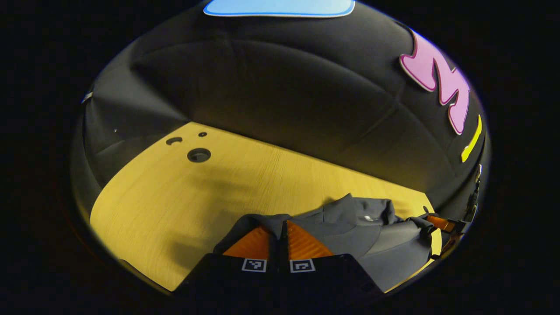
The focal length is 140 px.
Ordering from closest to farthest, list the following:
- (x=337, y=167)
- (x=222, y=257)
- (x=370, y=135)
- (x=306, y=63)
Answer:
1. (x=222, y=257)
2. (x=306, y=63)
3. (x=370, y=135)
4. (x=337, y=167)

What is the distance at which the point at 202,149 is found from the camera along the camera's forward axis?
29.2cm

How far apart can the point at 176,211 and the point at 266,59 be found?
12.34 inches

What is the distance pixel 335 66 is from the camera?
0.163 m

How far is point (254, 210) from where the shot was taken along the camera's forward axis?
210 mm

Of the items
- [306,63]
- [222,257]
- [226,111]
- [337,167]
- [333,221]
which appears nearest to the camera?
[222,257]

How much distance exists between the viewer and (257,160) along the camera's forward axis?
1.016 feet

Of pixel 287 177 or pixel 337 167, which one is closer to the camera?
pixel 287 177

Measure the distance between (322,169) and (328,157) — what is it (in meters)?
0.042

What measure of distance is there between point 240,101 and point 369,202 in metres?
0.388

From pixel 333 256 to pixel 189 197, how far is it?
0.729ft

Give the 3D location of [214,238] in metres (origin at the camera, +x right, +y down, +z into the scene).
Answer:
(-0.090, 0.122, 0.150)

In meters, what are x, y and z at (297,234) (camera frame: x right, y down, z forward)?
(0.016, 0.073, 0.106)

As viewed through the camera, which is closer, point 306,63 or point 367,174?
point 306,63

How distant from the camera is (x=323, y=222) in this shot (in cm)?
20.5

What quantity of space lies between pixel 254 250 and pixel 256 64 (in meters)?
0.284

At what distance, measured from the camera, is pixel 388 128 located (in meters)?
0.223

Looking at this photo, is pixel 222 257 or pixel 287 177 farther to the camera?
pixel 287 177

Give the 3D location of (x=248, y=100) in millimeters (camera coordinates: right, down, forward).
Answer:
(-65, -142, 260)

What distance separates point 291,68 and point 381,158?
0.320 m

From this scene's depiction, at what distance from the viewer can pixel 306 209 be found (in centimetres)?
23.5

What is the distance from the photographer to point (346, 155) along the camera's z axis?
327mm

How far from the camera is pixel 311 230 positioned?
0.576 feet
